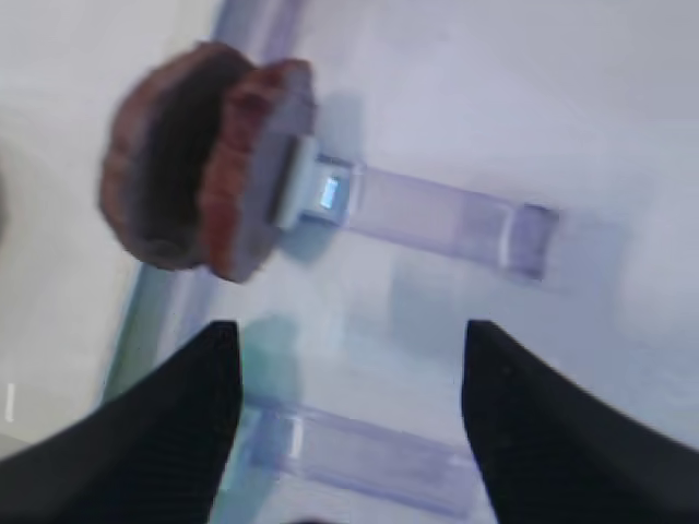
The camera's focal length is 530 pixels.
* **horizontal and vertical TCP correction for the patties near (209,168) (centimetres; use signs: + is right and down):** [-4.5, -2.9]
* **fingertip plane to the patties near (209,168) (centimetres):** 6.2
